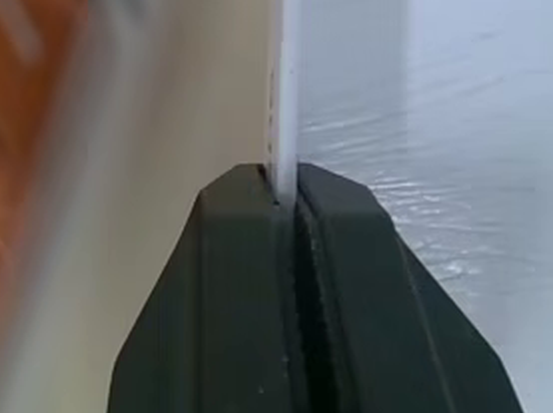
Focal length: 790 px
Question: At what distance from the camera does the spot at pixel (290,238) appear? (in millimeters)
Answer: 81

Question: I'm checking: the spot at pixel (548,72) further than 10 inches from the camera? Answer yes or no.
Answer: no

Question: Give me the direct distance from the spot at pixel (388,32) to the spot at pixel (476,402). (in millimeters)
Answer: 62

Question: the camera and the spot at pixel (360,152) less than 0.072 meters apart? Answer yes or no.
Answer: no

